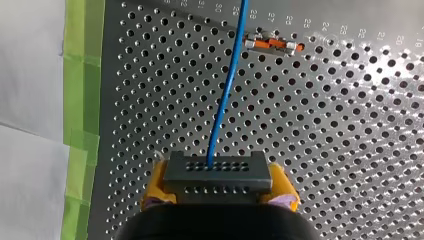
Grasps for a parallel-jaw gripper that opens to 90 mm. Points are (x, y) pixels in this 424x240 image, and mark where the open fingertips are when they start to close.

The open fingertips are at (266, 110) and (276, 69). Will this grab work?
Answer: No

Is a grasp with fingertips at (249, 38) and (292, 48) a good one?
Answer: No

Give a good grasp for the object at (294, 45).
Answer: [[266, 65], [276, 20]]

